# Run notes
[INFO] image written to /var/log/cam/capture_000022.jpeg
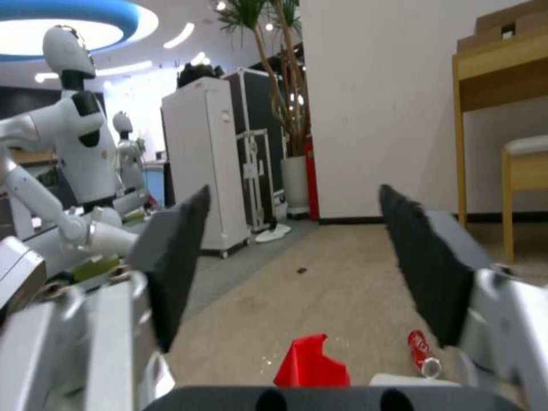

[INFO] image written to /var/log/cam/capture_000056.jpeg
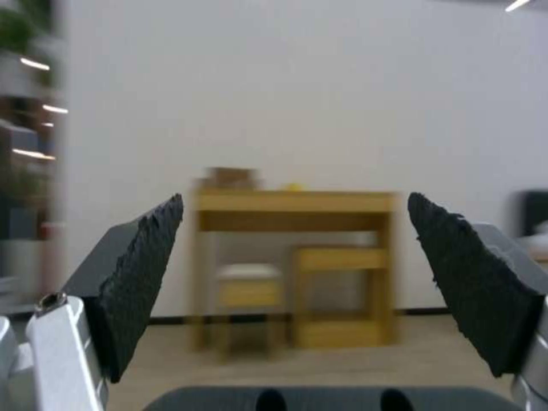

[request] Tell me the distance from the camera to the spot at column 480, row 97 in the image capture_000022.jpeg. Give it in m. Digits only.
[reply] 1.65
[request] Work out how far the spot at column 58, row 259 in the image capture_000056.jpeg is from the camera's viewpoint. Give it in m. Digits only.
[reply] 2.06
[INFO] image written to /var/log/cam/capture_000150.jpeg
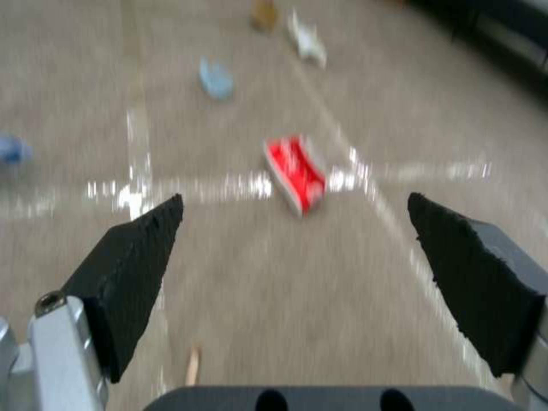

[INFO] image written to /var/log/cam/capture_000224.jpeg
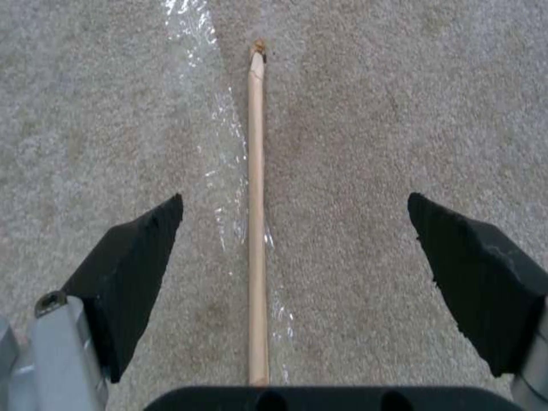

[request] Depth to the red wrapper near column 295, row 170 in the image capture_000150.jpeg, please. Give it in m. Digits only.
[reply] 0.65
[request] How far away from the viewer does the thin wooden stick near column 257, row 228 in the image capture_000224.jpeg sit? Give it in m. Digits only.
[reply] 0.23
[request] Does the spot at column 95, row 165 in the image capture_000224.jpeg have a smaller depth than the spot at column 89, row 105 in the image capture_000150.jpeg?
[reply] Yep
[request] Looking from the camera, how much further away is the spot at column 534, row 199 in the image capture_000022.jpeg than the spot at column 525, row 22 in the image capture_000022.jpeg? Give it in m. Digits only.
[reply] 0.31
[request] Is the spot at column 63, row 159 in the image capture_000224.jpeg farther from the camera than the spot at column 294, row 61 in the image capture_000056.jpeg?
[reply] Nope
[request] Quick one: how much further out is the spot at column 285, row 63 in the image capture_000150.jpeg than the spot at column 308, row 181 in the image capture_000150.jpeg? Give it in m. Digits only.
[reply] 0.43
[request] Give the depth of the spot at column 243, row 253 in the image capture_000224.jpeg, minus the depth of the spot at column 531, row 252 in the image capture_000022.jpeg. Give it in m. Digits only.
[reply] -1.09
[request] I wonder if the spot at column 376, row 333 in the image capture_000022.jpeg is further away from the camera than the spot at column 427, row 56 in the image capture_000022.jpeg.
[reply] Nope
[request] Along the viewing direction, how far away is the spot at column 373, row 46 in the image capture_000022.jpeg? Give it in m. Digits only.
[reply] 2.03
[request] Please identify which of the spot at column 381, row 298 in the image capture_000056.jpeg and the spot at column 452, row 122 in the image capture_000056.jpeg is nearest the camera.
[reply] spot at column 381, row 298 in the image capture_000056.jpeg
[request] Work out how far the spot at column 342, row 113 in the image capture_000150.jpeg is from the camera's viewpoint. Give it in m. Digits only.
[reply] 0.95
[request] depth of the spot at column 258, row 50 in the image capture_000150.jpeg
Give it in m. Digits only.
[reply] 1.06
